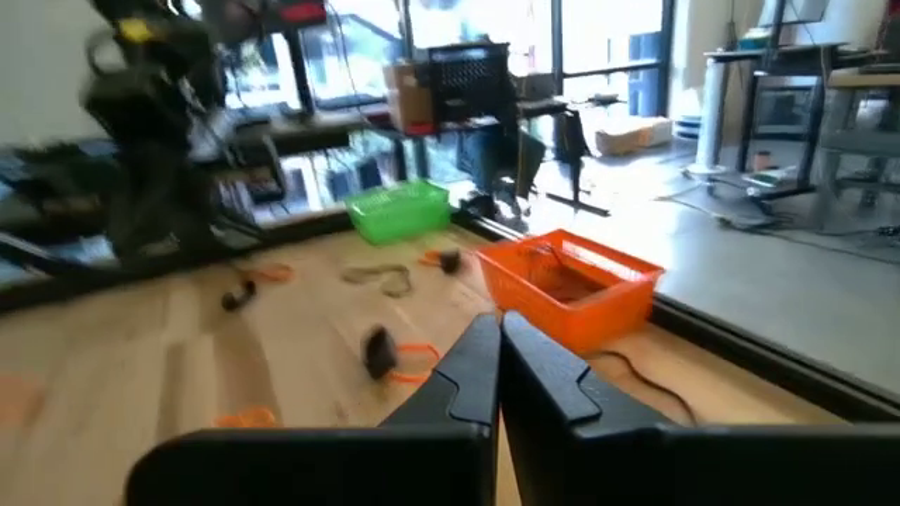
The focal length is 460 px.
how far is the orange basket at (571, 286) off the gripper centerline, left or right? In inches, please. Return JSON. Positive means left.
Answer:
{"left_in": -4.3}
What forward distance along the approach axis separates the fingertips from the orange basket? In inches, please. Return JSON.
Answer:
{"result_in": 13.7}
